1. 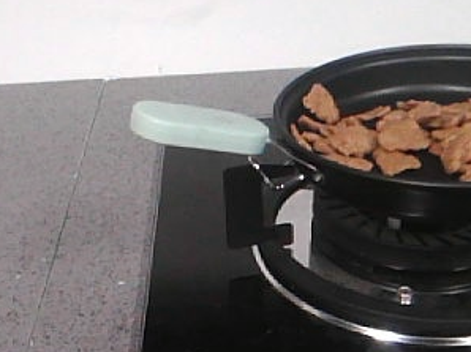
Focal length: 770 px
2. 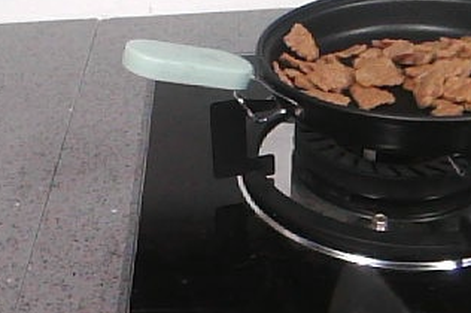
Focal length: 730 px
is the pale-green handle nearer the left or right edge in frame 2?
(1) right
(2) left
(2) left
